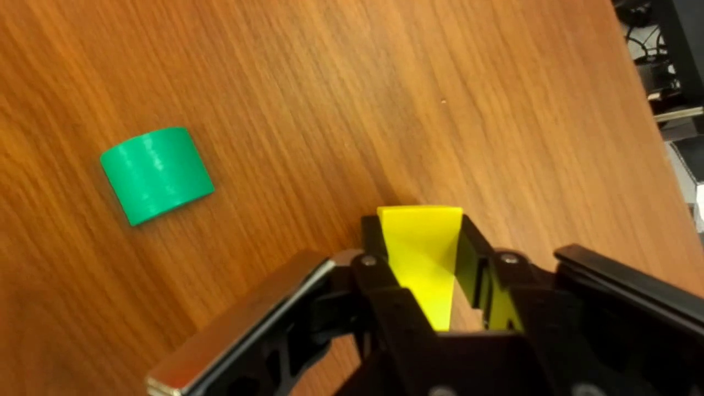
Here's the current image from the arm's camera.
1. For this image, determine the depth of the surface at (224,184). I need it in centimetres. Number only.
17.4
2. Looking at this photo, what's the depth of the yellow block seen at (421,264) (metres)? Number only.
0.164
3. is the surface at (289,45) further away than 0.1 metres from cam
yes
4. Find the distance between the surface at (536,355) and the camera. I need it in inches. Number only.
3.1
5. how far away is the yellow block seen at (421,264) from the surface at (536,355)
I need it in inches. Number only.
3.4
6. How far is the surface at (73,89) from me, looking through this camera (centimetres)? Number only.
16.3
